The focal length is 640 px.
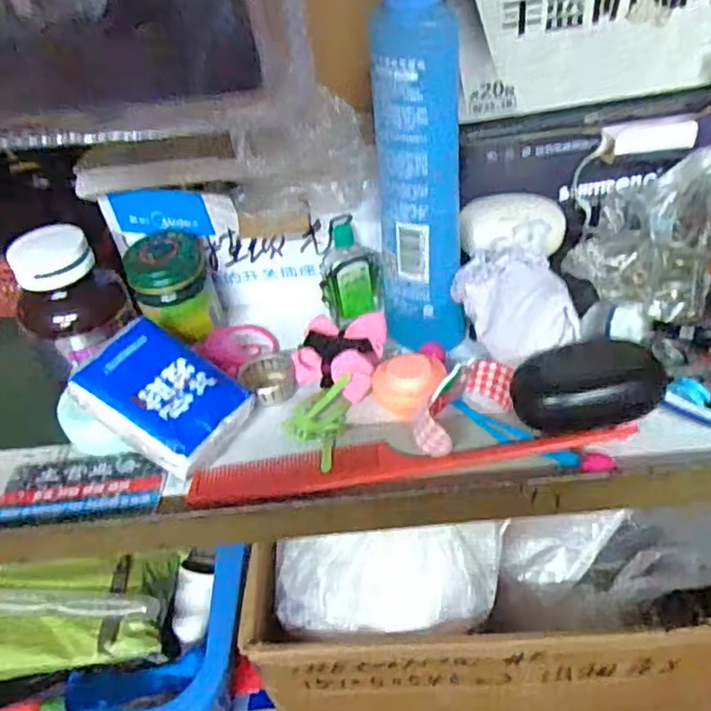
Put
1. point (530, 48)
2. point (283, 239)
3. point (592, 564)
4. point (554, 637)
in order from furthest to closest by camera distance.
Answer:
point (592, 564) > point (554, 637) > point (283, 239) > point (530, 48)

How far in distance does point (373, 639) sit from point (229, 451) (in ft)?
0.676

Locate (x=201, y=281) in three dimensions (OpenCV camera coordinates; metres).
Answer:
(-0.088, -0.043, 0.368)

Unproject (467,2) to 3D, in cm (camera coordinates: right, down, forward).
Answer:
(5.6, -17.5, 31.8)

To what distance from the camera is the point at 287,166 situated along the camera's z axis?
0.321 metres

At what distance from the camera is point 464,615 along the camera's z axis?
0.463 metres

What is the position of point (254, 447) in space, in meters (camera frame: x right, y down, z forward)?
(-0.053, 0.048, 0.335)

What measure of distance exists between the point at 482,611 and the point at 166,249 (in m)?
0.340

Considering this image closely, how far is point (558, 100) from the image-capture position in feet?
1.158

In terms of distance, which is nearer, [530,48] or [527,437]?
[527,437]

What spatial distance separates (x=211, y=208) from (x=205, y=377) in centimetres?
10.0

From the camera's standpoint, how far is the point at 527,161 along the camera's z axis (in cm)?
36.5

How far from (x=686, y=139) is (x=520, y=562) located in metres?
0.365

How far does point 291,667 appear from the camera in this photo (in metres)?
0.460

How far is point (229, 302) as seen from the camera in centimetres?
41.4

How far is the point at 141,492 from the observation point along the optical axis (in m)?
0.308

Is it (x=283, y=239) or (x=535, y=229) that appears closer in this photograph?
(x=535, y=229)

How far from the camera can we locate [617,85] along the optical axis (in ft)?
1.141

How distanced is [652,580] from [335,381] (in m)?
0.314

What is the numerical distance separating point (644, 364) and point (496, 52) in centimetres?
17.9

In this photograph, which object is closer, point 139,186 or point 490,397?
point 490,397

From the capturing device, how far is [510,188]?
37.5cm

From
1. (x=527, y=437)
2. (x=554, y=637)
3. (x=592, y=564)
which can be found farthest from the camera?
(x=592, y=564)
